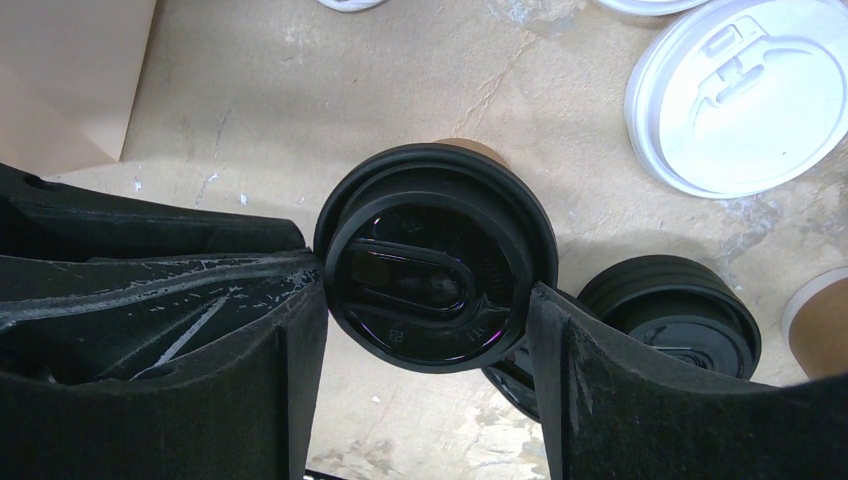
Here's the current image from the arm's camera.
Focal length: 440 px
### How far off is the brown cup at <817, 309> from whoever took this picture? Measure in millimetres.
The depth is 214 mm.

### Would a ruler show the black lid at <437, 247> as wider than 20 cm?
no

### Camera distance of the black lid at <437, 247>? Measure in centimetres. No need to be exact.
Roughly 14 cm.

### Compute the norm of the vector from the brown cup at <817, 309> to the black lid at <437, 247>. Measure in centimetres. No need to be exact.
Close to 21 cm.

